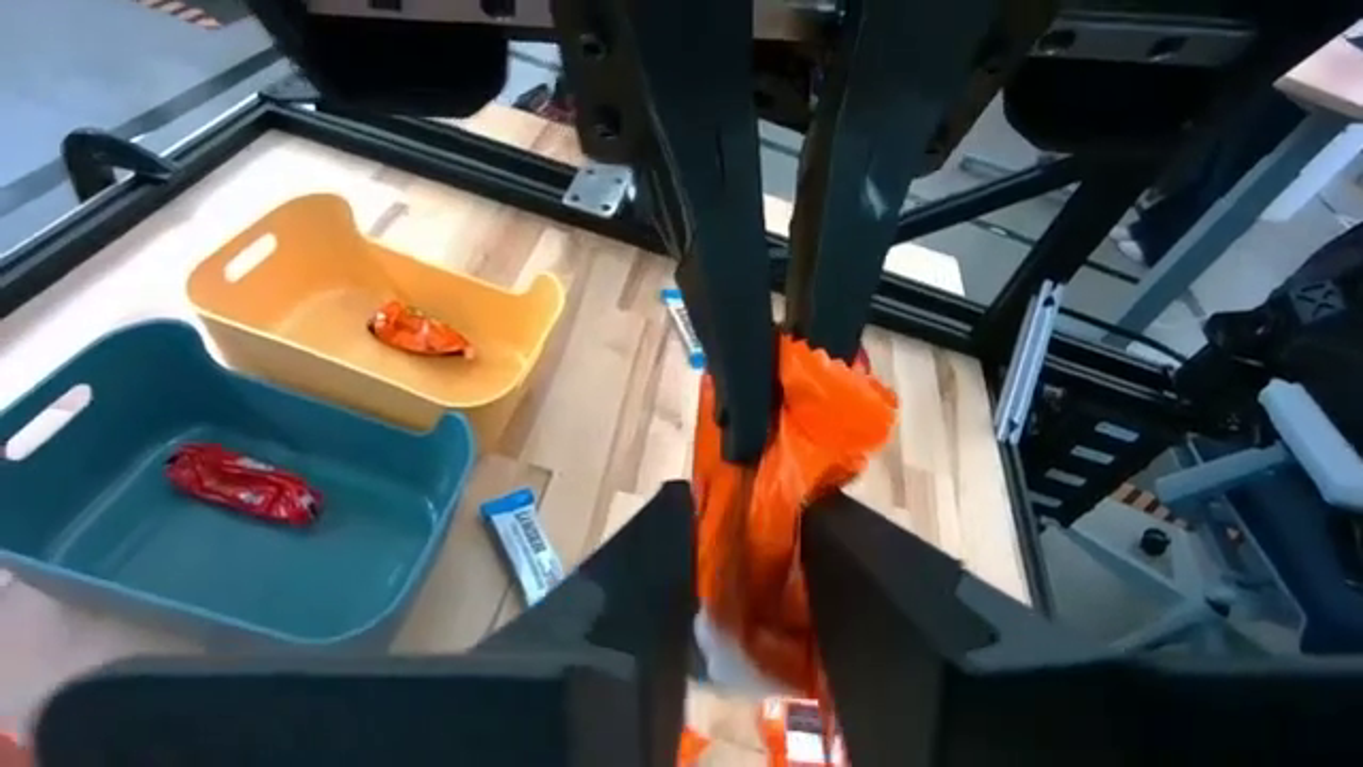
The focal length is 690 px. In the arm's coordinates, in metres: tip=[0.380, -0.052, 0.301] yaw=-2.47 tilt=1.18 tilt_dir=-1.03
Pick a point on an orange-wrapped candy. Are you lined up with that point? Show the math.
Orange-wrapped candy: pixel (808, 452)
Where the gripper would land if lowered straight down: (751, 510)
Error right in the picture ≈ 0.003 m
Error up in the picture ≈ -0.001 m
Picture right, in the arm's axes = (cos(yaw), sin(yaw)) = (cos(-2.47), sin(-2.47)) = (-0.783, -0.622)
Picture up, in the arm's axes = (-sin(yaw), cos(yaw)) = (0.622, -0.783)
Move = error right × picture right + error up × picture up = 0.003 × (-0.783, -0.622) + (-0.001) × (0.622, -0.783) = (-0.003, -0.001) m
Goal = tip + move = (0.380, -0.052) + (-0.003, -0.001) = (0.377, -0.053) m
Distance to move = √((-0.003)² + (-0.001)²) = 0.003 m
Lined up (within 0.02 m)? 0.003 < 0.02, so yes
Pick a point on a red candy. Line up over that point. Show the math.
Red candy: pixel (241, 484)
Where the gripper would land if lowered straight down: (751, 510)
Error right in the picture ≈ -0.188 m
Error up in the picture ≈ 0.176 m
Picture right, in the arm's axes = (cos(yaw), sin(yaw)) = (cos(-2.47), sin(-2.47)) = (-0.783, -0.622)
Picture up, in the arm's axes = (-sin(yaw), cos(yaw)) = (0.622, -0.783)
Move = error right × picture right + error up × picture up = -0.188 × (-0.783, -0.622) + 0.176 × (0.622, -0.783) = (0.257, -0.021) m
Goal = tip + move = (0.380, -0.052) + (0.257, -0.021) = (0.637, -0.073) m
Distance to move = √(0.257² + (-0.021)²) = 0.258 m
Lined up before moving (within 0.02 m)? 0.258 ≥ 0.02, so no
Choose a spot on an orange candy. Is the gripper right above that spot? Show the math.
Orange candy: pixel (420, 329)
Where the gripper would land if lowered straight down: (751, 510)
Error right in the picture ≈ -0.128 m
Error up in the picture ≈ 0.321 m
Picture right, in the arm's axes = (cos(yaw), sin(yaw)) = (cos(-2.47), sin(-2.47)) = (-0.783, -0.622)
Picture up, in the arm's axes = (-sin(yaw), cos(yaw)) = (0.622, -0.783)
Move = error right × picture right + error up × picture up = -0.128 × (-0.783, -0.622) + 0.321 × (0.622, -0.783) = (0.300, -0.172) m
Goal = tip + move = (0.380, -0.052) + (0.300, -0.172) = (0.680, -0.224) m
Distance to move = √(0.300² + (-0.172)²) = 0.346 m
Lined up (within 0.02 m)? 0.346 ≥ 0.02, so no
